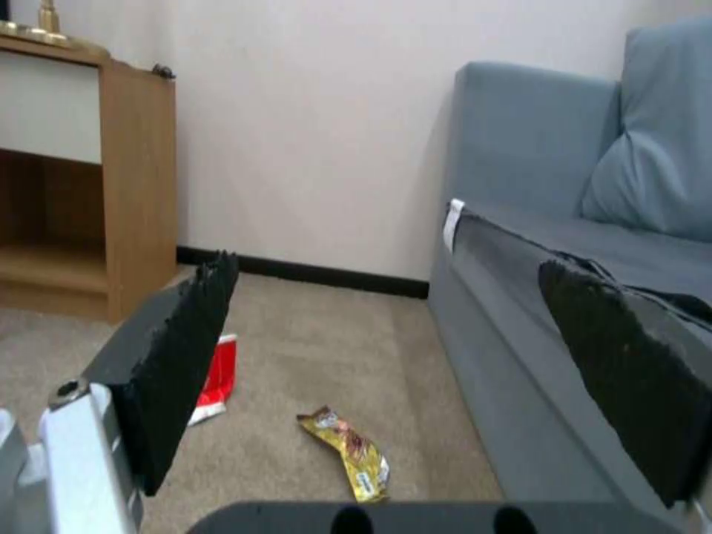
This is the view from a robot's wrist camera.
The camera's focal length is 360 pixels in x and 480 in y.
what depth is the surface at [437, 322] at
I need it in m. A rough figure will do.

About 1.05 m.

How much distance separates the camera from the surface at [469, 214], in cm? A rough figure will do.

About 77 cm.

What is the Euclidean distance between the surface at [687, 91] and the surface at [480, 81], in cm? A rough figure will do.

Around 46 cm.

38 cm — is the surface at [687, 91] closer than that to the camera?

no

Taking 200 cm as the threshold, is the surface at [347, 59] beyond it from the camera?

no

